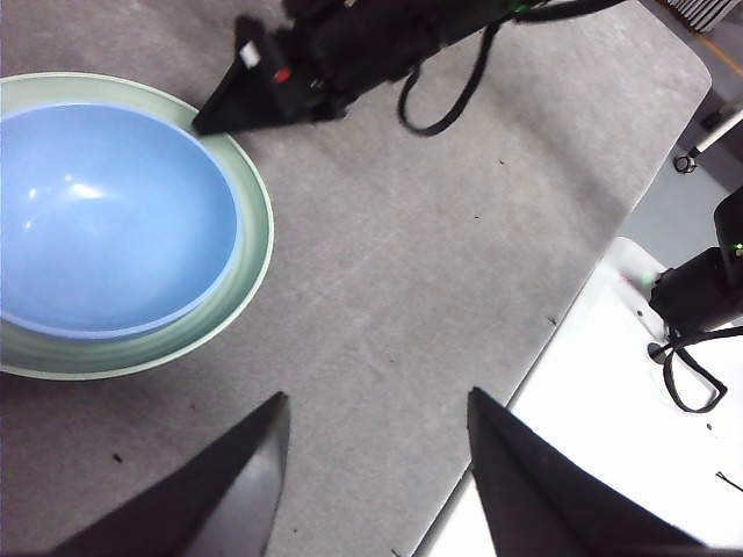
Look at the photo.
Give me the range from the camera to the blue bowl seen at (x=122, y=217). In millimeters, please. Answer in JSON. -> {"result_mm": 318}
What distance along the pointing axis separates the jaws from the green plate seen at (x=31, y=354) in millimeters? Answer in JSON. -> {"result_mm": 116}
Where does the green plate sit laterally compared with the fingertips in millimeters? Answer in JSON. Count right as positive. -> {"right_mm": -165}
